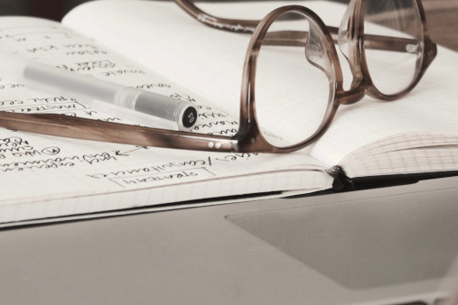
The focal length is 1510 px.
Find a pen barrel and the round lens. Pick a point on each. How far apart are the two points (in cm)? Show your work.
Pen barrel: at (72, 84), depth: about 56.5 cm
Round lens: at (293, 80), depth: about 57.9 cm
Difference across the image: about 8.3 cm
Depth difference = 57.9 - 56.5 = 1.4 cm
Total distance = sqrt(difference across the image^2 + depth difference^2) = sqrt(8.3^2 + 1.4^2) = 8.4 cm
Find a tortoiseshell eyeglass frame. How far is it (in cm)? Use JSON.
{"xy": [247, 87], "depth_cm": 52.0}
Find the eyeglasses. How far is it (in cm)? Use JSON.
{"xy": [266, 69], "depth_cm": 59.0}
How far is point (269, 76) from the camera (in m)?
0.583
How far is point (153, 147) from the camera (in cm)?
52.2
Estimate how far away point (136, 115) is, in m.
0.550
